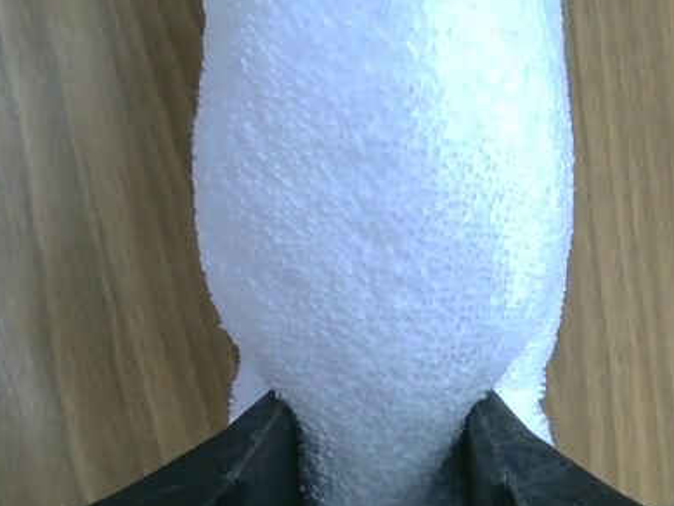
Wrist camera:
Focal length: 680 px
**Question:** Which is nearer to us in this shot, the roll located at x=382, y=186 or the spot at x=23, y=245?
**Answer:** The roll located at x=382, y=186.

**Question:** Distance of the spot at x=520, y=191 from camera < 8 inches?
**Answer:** Yes.

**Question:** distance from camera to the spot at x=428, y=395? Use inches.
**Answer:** 4.4 inches.

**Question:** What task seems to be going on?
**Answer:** The gripper seems to be grasping a cloth, perhaps to fold, roll or move it.

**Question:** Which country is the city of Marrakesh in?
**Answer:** Marrakesh is in Morocco.

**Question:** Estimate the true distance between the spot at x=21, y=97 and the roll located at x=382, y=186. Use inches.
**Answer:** 3.3 inches.

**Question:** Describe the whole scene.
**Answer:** A pale, textured cloth, folded or rolled, fills the middle of the view, with a bright sheen on its right side. Two dark gripper fingers pinch it at the bottom. Brown wood-grain surface shows on both sides.

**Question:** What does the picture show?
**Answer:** A close-up of a white, terry-like cloth held between two dark gripper fingers above a wood-grain surface.

